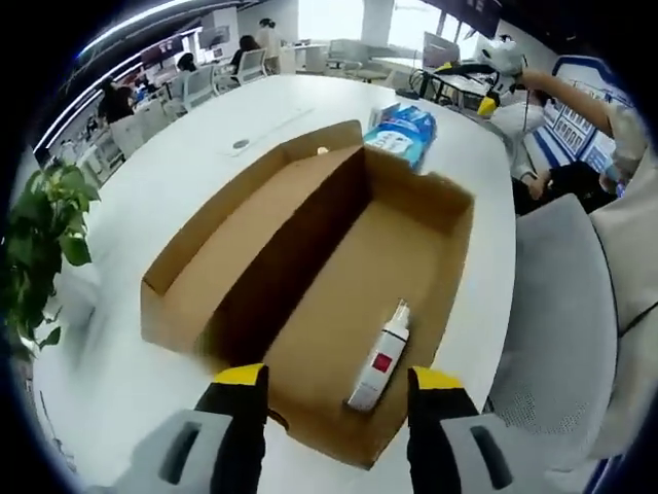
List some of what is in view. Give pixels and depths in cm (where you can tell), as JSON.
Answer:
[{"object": "grey chair", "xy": [576, 309]}, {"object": "red label", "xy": [378, 360], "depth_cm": 18.3}, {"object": "brown cardboard shoe box", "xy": [401, 298], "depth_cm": 24.1}, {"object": "white table", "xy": [207, 165], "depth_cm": 36.1}]

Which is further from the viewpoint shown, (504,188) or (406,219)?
(504,188)

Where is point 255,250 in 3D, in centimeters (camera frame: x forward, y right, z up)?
(16.8, -6.8, 1.4)

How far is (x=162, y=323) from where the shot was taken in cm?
14.1

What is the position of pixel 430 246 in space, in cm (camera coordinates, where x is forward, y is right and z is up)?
(27.8, 12.4, 2.9)

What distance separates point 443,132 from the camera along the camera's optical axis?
470 millimetres

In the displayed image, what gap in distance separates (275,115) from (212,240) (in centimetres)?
43.7

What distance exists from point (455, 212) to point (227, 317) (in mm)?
280

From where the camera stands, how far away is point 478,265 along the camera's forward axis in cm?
27.2

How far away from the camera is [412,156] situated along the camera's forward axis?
1.045ft

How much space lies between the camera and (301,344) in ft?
0.706

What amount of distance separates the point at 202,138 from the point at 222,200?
1.221 feet

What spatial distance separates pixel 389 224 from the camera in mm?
291

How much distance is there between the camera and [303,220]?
0.664 feet

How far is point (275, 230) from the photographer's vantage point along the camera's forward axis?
176 millimetres

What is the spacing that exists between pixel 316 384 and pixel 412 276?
0.167 meters

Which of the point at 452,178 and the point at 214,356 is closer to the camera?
the point at 214,356

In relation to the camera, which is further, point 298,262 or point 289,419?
point 298,262
